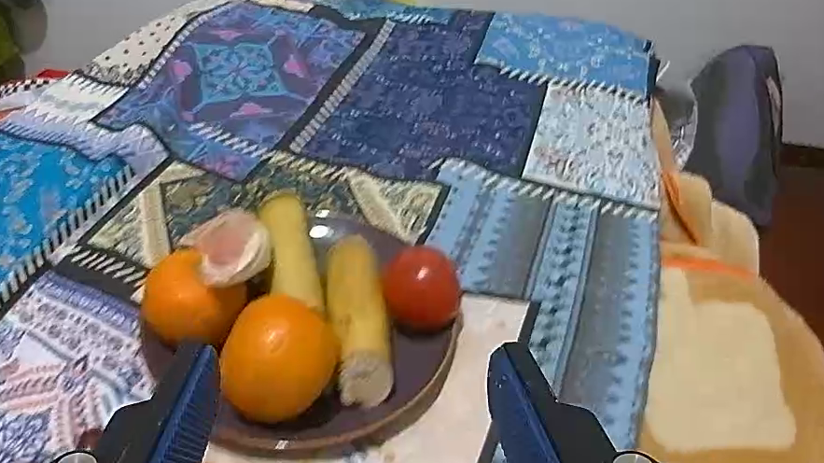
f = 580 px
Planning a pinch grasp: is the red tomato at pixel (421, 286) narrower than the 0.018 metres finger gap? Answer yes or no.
No
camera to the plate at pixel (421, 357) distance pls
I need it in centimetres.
32.6 centimetres
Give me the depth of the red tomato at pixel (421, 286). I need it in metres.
0.328 metres
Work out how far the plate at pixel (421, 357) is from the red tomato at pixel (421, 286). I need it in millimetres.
41 millimetres
